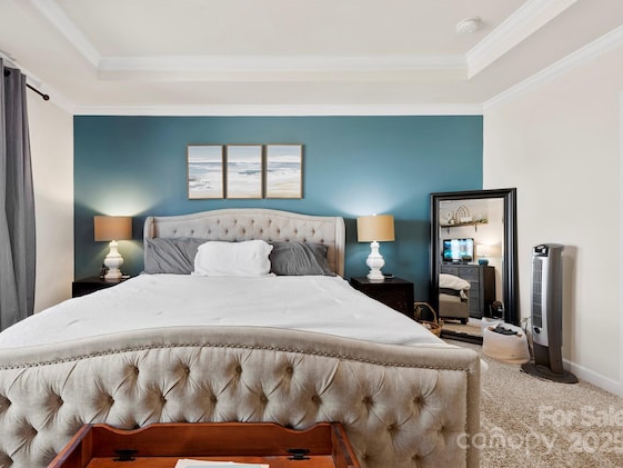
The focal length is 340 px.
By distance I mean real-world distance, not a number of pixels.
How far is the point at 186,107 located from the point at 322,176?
1620 mm

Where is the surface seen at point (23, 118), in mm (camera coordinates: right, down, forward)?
(-2303, -923, 2601)

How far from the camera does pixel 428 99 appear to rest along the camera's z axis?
11.5 feet

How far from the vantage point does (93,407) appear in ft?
3.54

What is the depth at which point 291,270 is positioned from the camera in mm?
3010

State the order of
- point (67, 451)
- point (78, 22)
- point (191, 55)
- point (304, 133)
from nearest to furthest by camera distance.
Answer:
1. point (67, 451)
2. point (78, 22)
3. point (191, 55)
4. point (304, 133)

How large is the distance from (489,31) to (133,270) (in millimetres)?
3857

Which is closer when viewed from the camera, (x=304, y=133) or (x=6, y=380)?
(x=6, y=380)

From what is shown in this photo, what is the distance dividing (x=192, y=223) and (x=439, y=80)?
271 cm

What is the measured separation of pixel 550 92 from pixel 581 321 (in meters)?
1.88

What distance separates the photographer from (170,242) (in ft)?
10.3

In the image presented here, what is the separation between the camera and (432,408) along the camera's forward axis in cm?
116

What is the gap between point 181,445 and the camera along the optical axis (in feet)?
3.26

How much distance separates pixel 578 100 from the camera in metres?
2.70

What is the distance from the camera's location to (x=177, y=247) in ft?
10.2

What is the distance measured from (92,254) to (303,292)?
8.67ft

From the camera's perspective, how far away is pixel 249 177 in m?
3.60

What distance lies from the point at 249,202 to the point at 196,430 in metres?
2.79

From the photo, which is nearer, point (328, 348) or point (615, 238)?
point (328, 348)

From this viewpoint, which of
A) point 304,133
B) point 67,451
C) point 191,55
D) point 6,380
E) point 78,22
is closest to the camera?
point 67,451

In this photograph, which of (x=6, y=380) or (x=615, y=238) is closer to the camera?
(x=6, y=380)

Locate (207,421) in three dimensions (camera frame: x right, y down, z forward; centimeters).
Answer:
(-35, 63, 112)

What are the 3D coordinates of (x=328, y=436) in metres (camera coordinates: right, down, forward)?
(0.05, 0.62, 1.04)
